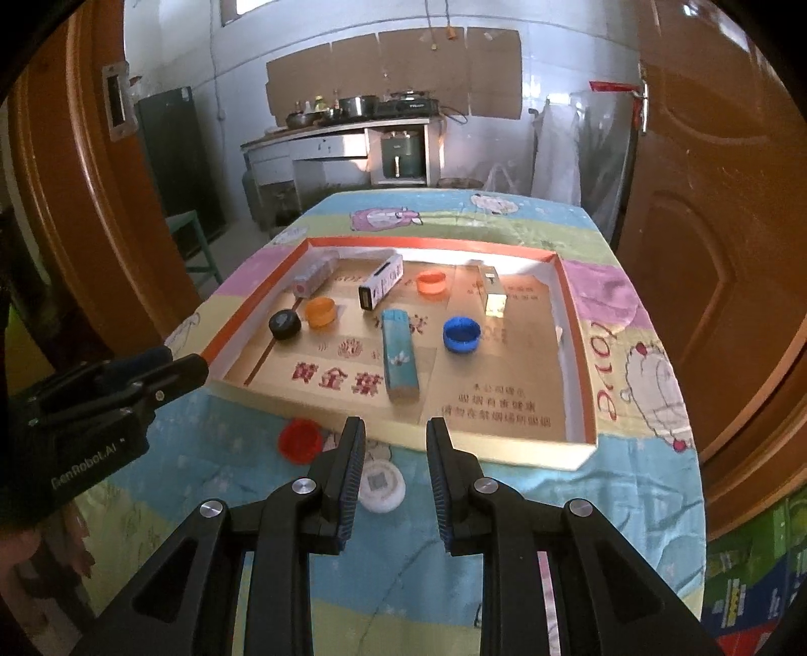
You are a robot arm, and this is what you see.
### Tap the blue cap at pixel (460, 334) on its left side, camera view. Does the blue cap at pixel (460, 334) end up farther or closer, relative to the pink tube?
farther

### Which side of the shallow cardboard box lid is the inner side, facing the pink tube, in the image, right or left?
left

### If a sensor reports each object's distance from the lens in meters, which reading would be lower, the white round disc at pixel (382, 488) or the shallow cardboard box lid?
the white round disc

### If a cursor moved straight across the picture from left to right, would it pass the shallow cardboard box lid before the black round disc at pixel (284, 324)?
no

